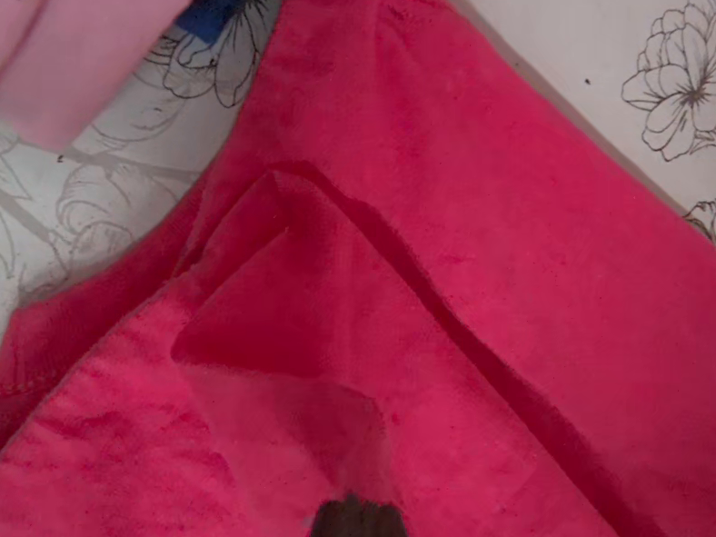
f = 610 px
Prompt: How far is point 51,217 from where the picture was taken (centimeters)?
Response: 16.5 cm

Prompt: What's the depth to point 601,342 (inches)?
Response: 8.7 in

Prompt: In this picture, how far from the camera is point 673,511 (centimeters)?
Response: 24.2 cm

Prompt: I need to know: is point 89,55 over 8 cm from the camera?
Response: yes

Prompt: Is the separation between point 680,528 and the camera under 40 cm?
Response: yes

